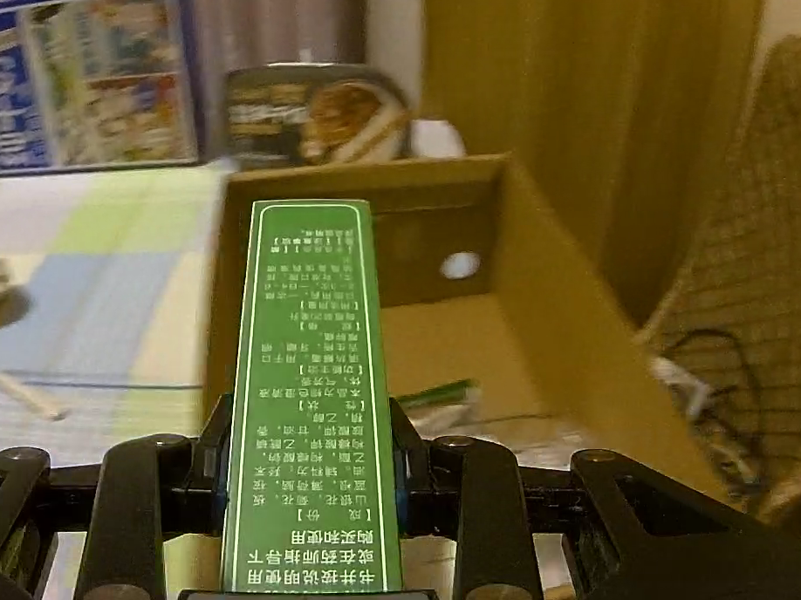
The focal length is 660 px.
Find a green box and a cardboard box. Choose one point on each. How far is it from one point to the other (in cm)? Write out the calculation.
Green box: at (316, 528), depth ≈ 9.4 cm
Cardboard box: at (78, 71), depth ≈ 68.8 cm
Gap in the image plane ≈ 36.0 cm
Depth gap = 68.8 - 9.4 = 59.4 cm
Straight-line distance = sqrt(gap in the image plane^2 + depth gap^2) = sqrt(36.0^2 + 59.4^2) = 69.5 cm
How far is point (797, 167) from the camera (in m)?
0.62
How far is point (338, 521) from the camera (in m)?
0.10
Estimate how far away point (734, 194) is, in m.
0.74
